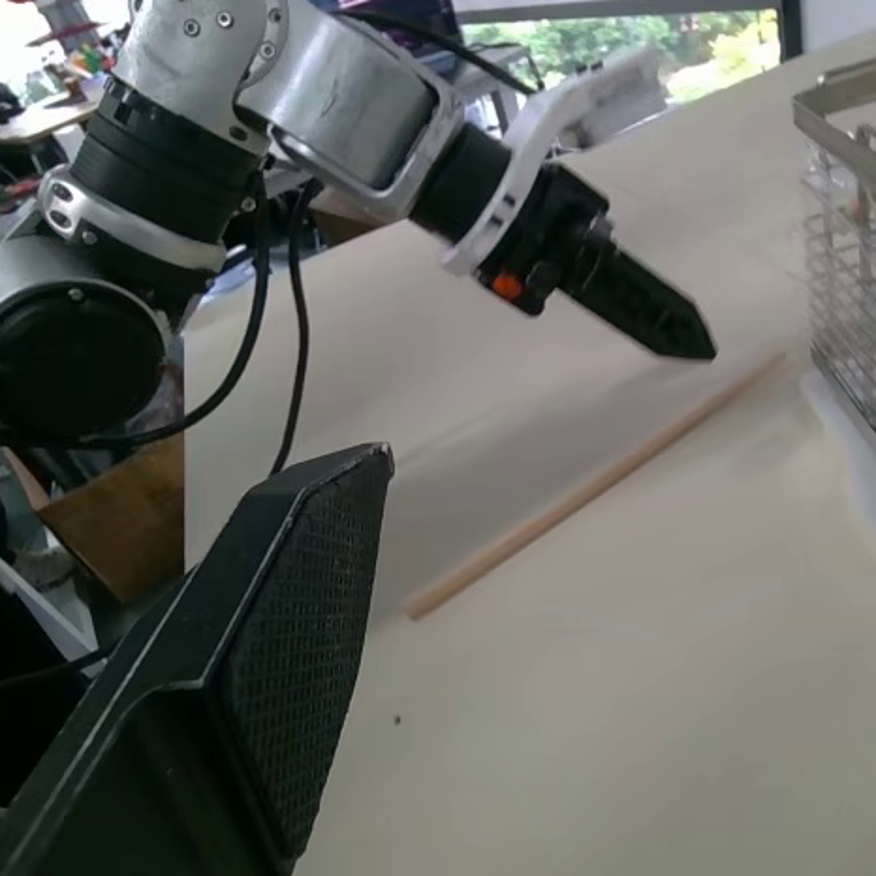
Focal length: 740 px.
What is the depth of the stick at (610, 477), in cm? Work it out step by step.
Real size ≈ 22.7 cm
Edge pixels: (407, 614), (781, 362)
Apparent size = √((781 - 407)² + (614 - 362)²) = 451 px
Distance = focal length × real size / apparent size = 740 × 22.7 / 451 = 37.2 cm
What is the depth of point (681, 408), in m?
0.38
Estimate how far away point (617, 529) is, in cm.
32.8
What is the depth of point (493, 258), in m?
0.31
